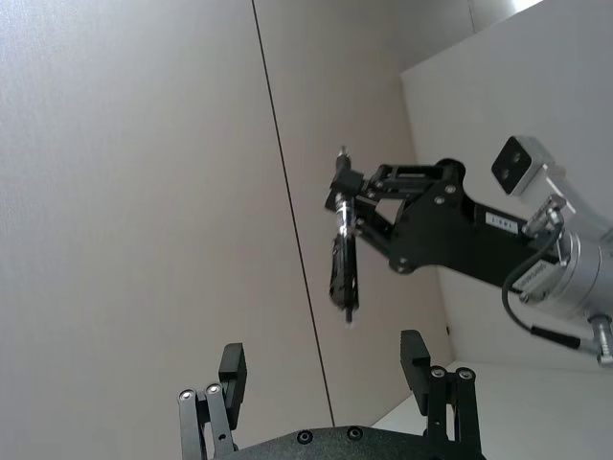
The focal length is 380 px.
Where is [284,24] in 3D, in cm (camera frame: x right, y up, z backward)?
(-4.0, 34.4, -64.6)

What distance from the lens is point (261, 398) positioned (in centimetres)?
51.5

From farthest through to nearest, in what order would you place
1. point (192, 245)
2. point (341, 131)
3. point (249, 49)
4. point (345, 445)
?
point (341, 131)
point (249, 49)
point (192, 245)
point (345, 445)

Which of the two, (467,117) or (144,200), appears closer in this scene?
(144,200)

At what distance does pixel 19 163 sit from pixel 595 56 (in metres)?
0.822

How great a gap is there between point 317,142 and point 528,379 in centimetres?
59.9

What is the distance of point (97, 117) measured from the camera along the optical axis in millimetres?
424

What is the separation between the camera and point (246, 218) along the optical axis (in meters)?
0.544

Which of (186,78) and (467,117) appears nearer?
(186,78)

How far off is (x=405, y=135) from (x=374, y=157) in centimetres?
14.6

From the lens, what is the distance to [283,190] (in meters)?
0.598

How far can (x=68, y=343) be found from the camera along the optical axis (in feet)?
1.228

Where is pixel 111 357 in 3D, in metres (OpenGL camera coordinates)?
(-0.210, -0.143, -0.399)

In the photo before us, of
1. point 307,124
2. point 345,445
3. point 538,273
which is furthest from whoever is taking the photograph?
point 307,124

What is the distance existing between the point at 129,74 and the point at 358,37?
51.2 cm

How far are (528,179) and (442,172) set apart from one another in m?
0.138

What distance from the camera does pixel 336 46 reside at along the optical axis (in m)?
0.735

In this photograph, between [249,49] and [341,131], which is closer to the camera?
[249,49]

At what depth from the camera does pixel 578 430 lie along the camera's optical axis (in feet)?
1.759

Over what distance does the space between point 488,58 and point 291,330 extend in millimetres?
630

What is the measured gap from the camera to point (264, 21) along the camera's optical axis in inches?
24.27

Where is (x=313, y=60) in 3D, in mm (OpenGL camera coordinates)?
(10, 296, -681)

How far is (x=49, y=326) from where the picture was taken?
0.366m
